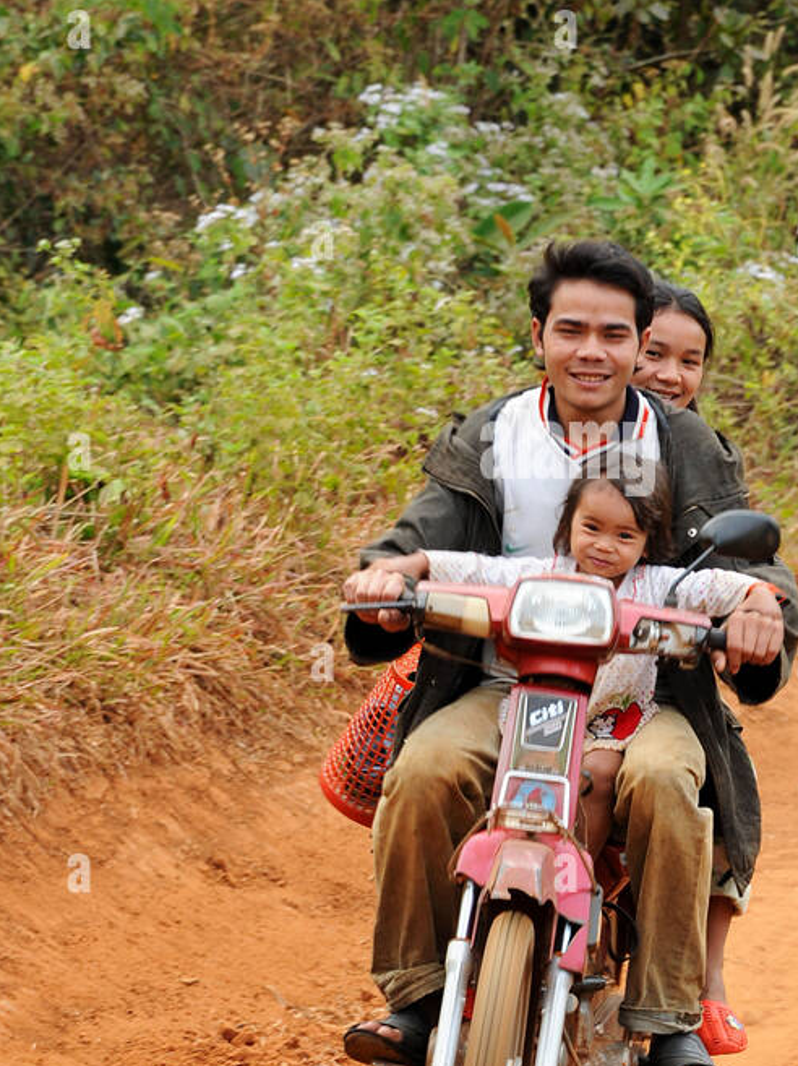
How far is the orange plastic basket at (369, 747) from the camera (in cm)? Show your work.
Opposite edges: (417, 644), (364, 826)
Actual size ≈ 40.4 cm
Size in pixels = √((417 − 364)² + (826 − 644)²) = 190 px
Focal length ≈ 4540 px
Depth = focal length × actual size / size in pixels = 4540 × 40.4 / 190 = 965.3 cm
